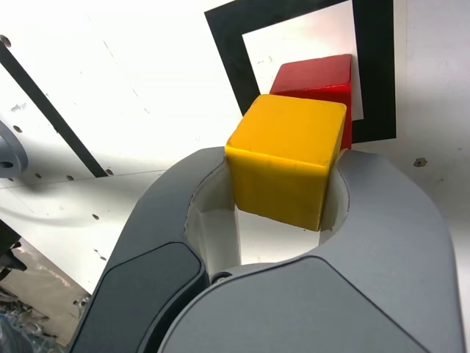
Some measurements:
the yellow cube located at (286,157) broader than 0.1 m -> no
Depth reading at the red cube located at (317,80)? -> about 0.144 m
What's the distance to the straight black strip located at (51,113) from the camera position? -> about 0.263 m
